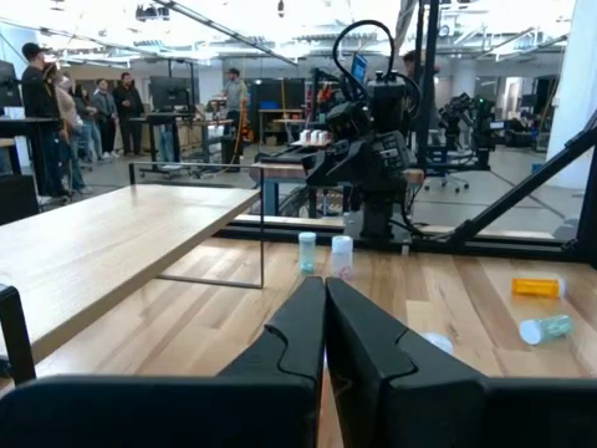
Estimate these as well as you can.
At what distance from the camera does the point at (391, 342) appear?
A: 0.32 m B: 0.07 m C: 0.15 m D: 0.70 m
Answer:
B: 0.07 m
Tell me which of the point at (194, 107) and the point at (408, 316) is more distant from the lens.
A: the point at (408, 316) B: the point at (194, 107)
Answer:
B: the point at (194, 107)
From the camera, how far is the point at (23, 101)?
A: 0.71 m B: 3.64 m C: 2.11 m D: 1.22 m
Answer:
B: 3.64 m
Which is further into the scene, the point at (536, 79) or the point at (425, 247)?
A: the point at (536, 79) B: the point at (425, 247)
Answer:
A: the point at (536, 79)
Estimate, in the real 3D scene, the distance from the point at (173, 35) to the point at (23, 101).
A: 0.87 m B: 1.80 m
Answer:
B: 1.80 m
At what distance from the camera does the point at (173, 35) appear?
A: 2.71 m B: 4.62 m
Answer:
B: 4.62 m
